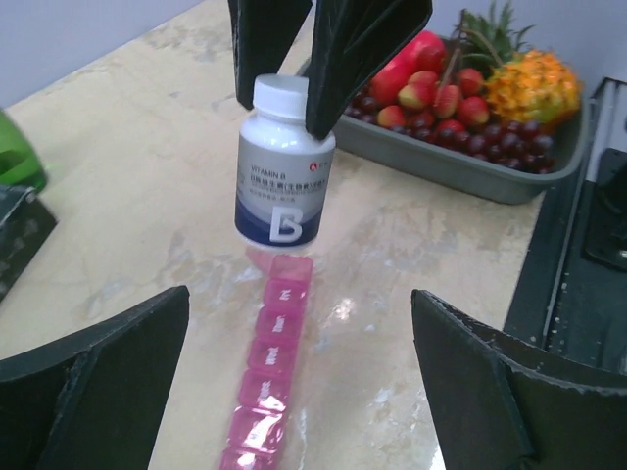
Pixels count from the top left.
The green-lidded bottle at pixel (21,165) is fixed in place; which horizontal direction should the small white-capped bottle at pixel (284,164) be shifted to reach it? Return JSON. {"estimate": "left"}
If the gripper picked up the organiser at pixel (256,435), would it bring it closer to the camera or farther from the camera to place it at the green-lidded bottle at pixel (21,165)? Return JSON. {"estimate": "farther"}
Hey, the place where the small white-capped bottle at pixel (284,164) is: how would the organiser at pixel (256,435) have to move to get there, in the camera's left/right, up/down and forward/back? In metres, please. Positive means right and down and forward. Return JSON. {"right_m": 0.030, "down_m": -0.180, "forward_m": -0.095}
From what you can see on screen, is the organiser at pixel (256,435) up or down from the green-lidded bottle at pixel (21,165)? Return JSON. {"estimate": "down"}
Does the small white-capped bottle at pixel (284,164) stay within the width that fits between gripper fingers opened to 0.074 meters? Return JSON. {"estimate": true}
